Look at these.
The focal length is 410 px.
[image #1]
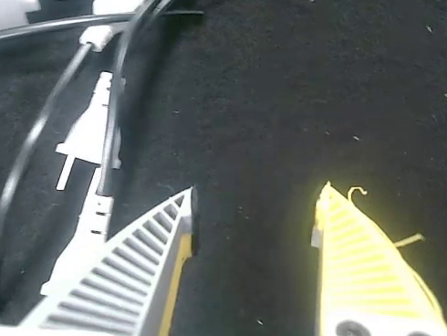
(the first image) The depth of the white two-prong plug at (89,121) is 7 inches.
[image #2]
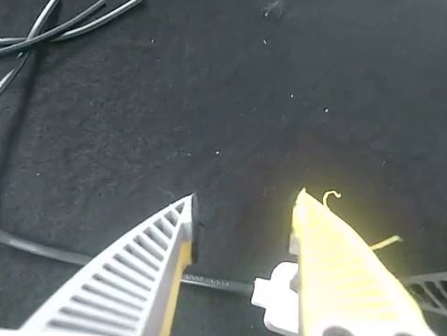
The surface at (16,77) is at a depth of 9 inches.
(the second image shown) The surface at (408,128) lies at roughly 10 inches from the camera.
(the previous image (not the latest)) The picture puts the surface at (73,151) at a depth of 7 inches.
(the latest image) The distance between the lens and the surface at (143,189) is 8 inches.
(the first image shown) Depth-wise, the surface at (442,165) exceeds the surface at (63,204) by 1 inch.
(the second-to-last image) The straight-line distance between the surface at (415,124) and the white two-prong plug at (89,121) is 6 inches.
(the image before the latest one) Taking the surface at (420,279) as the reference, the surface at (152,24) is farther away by 1 inch.
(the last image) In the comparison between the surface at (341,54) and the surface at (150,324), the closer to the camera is the surface at (150,324).
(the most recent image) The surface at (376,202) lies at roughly 9 inches from the camera.
